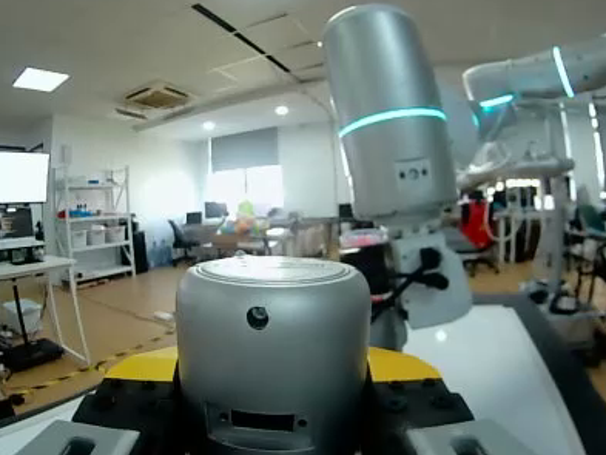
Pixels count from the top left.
**I need to know which is nearer the camera, pixel x=548, y=290 or pixel x=491, y=361. Reply in plain English.**
Of pixel x=548, y=290 and pixel x=491, y=361, nearest the camera position is pixel x=491, y=361.

**Let me check the distance from pixel x=119, y=269 to pixel x=386, y=97. Reply in plain English.**
The distance of pixel x=119, y=269 from pixel x=386, y=97 is about 5.19m.

**the depth at pixel x=119, y=269? Reply in plain English.**
From where the picture was taken, pixel x=119, y=269 is about 4.47m away.

**Seen from the camera, which is farther off, pixel x=97, y=144 or pixel x=187, y=253? Reply in plain English.**
Of pixel x=97, y=144 and pixel x=187, y=253, the one with the larger depth is pixel x=187, y=253.

**Estimate how far pixel x=97, y=144 lies from pixel x=491, y=361 in the physical scene. Reply in plain English.**
The 3D distance between pixel x=491, y=361 and pixel x=97, y=144 comes to 5.56m.

**need distance pixel x=74, y=117 to pixel x=187, y=253
Reply in plain English.**
A straight line from pixel x=74, y=117 to pixel x=187, y=253 would be 3.19m long.

**Along the viewing direction, how far away is pixel x=74, y=117? Reply in plain English.**
Seen from the camera, pixel x=74, y=117 lies at a depth of 3.98m.

**What depth does the camera see pixel x=386, y=97 at? Reply in plain English.**
The camera is separated from pixel x=386, y=97 by 0.23m.

